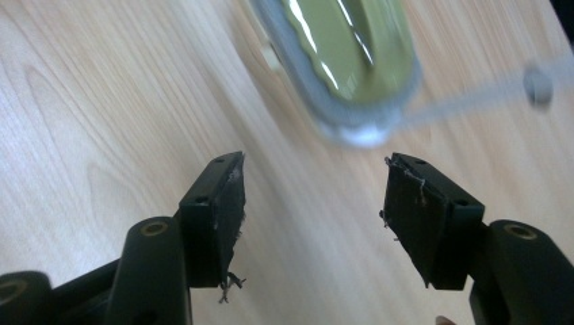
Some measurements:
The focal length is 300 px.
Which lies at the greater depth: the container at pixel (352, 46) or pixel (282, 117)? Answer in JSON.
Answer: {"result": "pixel (282, 117)"}
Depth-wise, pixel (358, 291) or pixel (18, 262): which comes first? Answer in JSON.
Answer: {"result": "pixel (18, 262)"}
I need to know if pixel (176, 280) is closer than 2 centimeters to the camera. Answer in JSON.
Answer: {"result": false}
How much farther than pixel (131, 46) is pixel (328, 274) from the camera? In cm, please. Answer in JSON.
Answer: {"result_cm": 2.9}
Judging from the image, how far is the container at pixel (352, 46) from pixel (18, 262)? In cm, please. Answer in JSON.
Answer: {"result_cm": 20.5}
